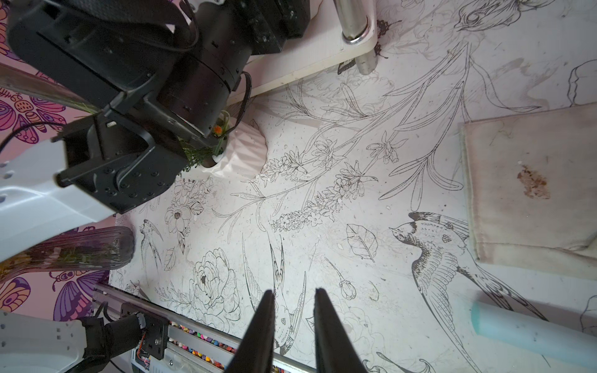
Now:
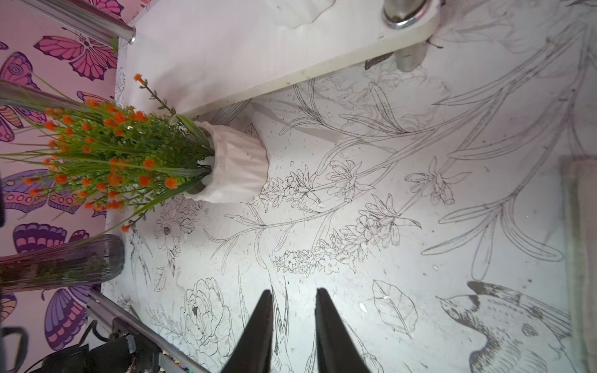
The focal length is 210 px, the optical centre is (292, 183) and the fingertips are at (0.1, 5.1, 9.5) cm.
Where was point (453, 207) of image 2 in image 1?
[397, 163]
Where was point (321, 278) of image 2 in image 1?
[308, 231]
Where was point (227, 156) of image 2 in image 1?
[236, 137]
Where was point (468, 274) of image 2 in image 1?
[409, 208]
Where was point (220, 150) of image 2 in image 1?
[232, 132]
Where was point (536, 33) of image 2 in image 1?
[441, 47]
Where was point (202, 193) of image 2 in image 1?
[215, 167]
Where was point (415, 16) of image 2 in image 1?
[361, 36]
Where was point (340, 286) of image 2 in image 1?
[323, 234]
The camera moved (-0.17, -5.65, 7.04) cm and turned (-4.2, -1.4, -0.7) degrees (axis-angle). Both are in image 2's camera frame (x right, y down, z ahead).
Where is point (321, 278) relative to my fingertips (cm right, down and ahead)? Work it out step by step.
Match in image 1: (308, 231)
Lens distortion: small
Without the rotation = (308, 231) rotated by (4.2, 1.4, 0.7) degrees = (312, 215)
Shift in y = 215 − 278 = -63 px
Pixels from centre = 215 − 183 = 32 px
Depth = (focal length × move down − pixels from centre × move ahead) / shift = (210 × (-5.65) − 32 × 7.04) / (-63) = (-1186.5 − 225.28) / (-63) = -1411.78 / (-63) = 22.4 cm
Right of the camera ≈ 3.1 cm
Down from the camera ≈ 9.6 cm
Offset = (right, down, depth) − fingertips = (3.1, 9.6, 22.4) − (0.1, 5.1, 9.5) = (3.0, 4.5, 12.9) cm
Is that point where the fingertips would close? no
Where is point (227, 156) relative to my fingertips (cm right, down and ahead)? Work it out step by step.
Match in image 1: (236, 137)
Lens distortion: small, but non-square pixels can throw off triangulation
Depth by eye ≈ 22.7 cm
Right of the camera ≈ -7.0 cm
Down from the camera ≈ -2.7 cm
Offset = (right, down, depth) − fingertips = (-7.0, -2.7, 22.7) − (0.1, 5.1, 9.5) = (-7.1, -7.8, 13.2) cm
Is that point where the fingertips would close? no
